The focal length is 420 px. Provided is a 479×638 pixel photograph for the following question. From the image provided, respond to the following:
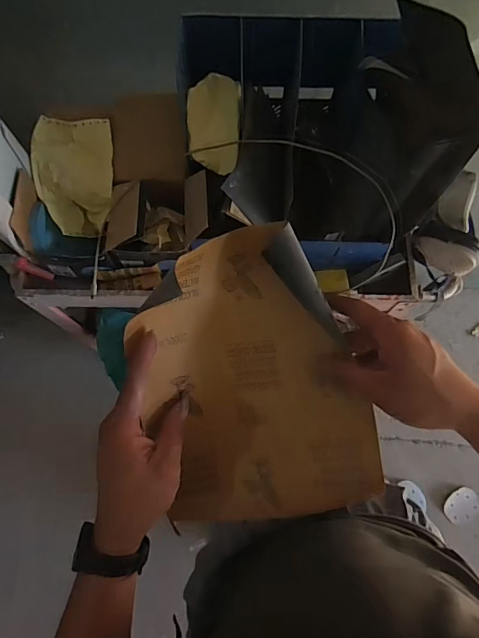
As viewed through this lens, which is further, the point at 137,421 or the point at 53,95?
the point at 53,95

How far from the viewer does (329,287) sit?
743 mm

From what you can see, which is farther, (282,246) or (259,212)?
(259,212)

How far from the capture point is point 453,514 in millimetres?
1274

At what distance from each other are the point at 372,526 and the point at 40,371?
153.6cm

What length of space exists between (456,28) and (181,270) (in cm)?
41.8

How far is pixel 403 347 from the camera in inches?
12.93

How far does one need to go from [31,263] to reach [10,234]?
0.075 m

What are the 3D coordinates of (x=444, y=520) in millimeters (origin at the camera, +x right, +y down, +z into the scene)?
(624, 614, 1277)

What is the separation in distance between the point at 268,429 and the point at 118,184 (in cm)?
51.7

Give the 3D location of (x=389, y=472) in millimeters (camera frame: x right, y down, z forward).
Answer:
(493, 504, 1378)

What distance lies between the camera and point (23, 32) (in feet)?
2.931

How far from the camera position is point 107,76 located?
97.5 centimetres

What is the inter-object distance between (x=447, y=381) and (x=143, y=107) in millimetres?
714

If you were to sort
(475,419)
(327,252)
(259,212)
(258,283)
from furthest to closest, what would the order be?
(327,252)
(259,212)
(258,283)
(475,419)

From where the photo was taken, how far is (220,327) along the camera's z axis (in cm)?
39.2

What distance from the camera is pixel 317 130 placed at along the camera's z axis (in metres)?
0.657

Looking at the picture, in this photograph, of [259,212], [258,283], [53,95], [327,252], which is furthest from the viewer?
[53,95]

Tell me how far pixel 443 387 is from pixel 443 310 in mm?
1253

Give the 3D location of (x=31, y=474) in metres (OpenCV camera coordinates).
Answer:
(-0.794, 0.594, 1.596)

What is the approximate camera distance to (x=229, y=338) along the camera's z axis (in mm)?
396

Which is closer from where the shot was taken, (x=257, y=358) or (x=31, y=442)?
(x=257, y=358)

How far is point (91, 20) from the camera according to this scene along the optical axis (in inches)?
35.67
